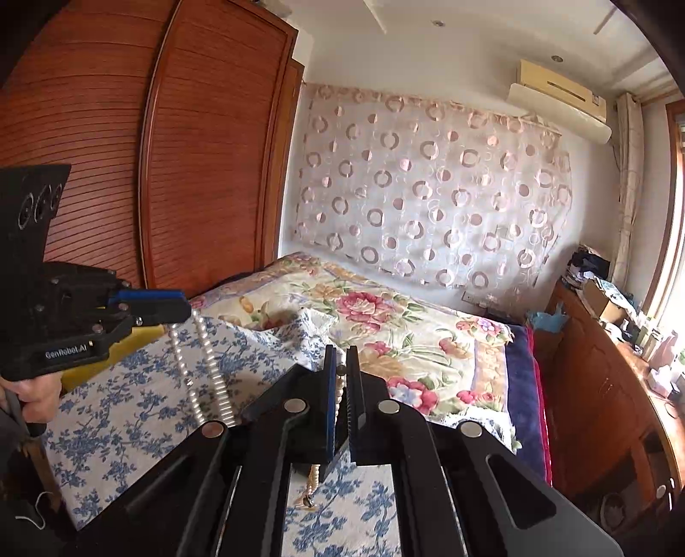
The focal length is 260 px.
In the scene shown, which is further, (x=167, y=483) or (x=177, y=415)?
(x=177, y=415)

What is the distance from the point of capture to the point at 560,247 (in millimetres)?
1494

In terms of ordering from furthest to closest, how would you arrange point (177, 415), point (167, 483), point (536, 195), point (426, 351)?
point (536, 195) > point (426, 351) > point (177, 415) > point (167, 483)

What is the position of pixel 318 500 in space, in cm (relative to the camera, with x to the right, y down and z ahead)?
(-2.7, 25.3, 24.0)

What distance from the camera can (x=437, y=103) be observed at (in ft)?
5.048

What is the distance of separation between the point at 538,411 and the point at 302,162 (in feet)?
7.825

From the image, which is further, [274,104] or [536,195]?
[536,195]

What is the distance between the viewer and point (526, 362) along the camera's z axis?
3.164 ft

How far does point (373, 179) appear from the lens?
1962 millimetres

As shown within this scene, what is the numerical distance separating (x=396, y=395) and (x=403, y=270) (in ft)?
4.891

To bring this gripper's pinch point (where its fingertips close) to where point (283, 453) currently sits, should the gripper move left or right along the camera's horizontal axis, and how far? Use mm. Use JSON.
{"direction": "left", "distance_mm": 16}

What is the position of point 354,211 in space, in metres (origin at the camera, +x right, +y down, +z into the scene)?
(0.112, -0.645, 2.118)

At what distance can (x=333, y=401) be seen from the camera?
0.083 meters

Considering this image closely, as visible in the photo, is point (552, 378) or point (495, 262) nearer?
point (552, 378)

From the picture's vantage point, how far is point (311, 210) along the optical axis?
226.3 cm

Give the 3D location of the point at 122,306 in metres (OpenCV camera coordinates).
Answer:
(-0.132, 0.010, 0.119)

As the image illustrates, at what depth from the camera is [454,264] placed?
193.9 cm

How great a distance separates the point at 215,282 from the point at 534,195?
2.162m

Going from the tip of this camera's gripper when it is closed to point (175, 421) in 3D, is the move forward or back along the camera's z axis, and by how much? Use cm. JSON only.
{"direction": "forward", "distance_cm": 16.4}

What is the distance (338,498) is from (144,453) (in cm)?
26.4

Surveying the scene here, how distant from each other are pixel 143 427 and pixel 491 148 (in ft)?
7.325

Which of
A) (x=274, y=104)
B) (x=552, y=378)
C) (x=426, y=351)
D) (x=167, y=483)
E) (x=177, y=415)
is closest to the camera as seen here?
(x=167, y=483)

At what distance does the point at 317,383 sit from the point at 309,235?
2.344 m

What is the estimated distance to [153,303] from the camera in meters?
0.135

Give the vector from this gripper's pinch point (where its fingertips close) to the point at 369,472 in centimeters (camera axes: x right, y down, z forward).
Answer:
(3.6, 20.5, 15.6)

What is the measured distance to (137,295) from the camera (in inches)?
5.22

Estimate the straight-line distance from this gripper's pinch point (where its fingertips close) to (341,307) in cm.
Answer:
110.3
